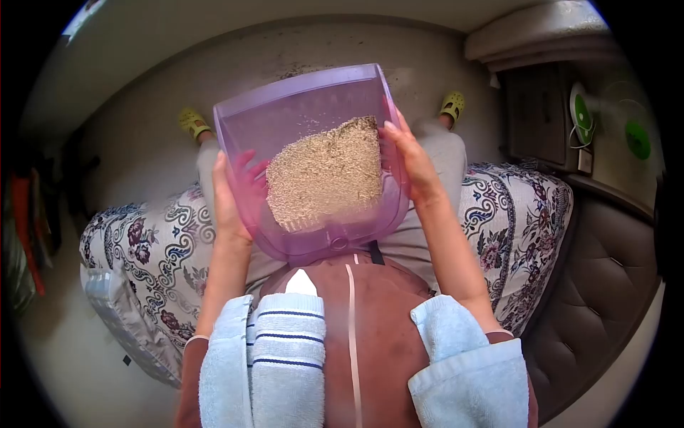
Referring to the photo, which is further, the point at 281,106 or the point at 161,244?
the point at 161,244

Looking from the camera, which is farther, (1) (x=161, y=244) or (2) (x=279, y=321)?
(1) (x=161, y=244)

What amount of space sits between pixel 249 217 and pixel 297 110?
16.8 centimetres

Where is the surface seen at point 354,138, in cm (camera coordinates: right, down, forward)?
(2.6, -13.3, 31.5)

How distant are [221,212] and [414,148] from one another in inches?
10.26

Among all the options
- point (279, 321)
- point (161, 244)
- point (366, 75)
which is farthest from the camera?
point (161, 244)

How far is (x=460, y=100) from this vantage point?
2.255ft

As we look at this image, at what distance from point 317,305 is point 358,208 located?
195 mm

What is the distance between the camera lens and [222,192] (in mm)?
251

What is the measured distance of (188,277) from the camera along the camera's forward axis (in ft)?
1.529

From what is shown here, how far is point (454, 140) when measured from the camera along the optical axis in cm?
41.7

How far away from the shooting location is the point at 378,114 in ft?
1.014

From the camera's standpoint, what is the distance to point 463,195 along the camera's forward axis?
47.9 centimetres

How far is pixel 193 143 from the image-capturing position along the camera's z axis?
25.26 inches

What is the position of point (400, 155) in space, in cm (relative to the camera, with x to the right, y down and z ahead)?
(8.6, -9.4, 27.5)

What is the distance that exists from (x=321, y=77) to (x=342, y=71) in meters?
0.033

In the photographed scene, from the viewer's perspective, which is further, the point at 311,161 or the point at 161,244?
the point at 161,244

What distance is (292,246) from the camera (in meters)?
0.387

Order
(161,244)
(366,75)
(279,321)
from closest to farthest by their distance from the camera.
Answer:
(279,321) < (366,75) < (161,244)

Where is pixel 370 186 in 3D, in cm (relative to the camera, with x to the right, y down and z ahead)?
(5.2, -6.2, 33.5)

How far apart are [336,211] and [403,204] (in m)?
0.106

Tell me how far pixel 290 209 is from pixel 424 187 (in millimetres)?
209

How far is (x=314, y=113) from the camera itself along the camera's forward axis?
0.292m
